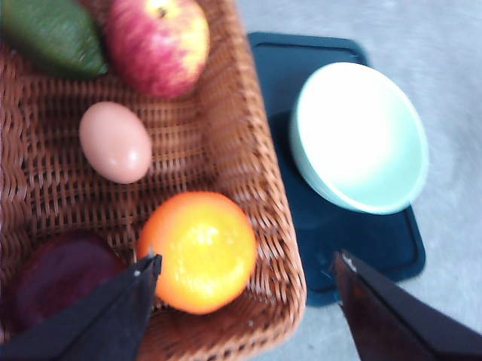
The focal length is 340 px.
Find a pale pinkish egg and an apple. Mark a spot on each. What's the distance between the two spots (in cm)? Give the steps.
Pale pinkish egg: at (116, 143), depth ~ 22.4 cm
Apple: at (156, 37), depth ~ 22.2 cm
Gap in the image plane ~ 7.3 cm
Depth gap = 22.4 - 22.2 = 0.2 cm
Distance = sqrt(gap in the image plane**2 + depth gap**2) = sqrt(7.3**2 + 0.2**2) = 7.3 cm
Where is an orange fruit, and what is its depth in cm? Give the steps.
Location: (201, 233)
Edge pixels: (172, 197), (225, 303)
Span in pixels = sqrt((225 - 172)**2 + (303 - 197)**2) = 119 px
Actual span ~ 7.5 cm
Distance = focal length * actual span / span in pixels = 340 * 7.5 / 119 = 21.4 cm
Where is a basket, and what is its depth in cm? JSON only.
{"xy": [209, 133], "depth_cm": 28.7}
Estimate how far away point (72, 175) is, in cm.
24.5
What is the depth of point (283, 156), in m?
0.33
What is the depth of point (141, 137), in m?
0.23
